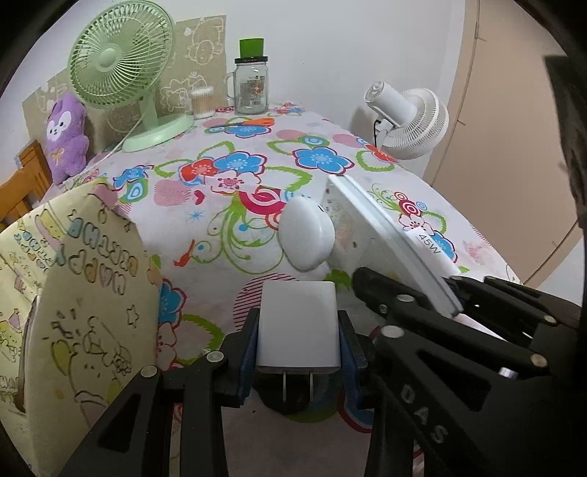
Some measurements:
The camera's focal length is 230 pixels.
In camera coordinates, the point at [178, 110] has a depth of 43.6 cm.
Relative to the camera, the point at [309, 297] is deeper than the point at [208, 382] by 4.9 cm.
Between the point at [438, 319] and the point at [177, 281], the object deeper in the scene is the point at [177, 281].
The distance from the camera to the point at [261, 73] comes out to 35.7 cm.
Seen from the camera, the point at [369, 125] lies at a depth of 74.1 cm.
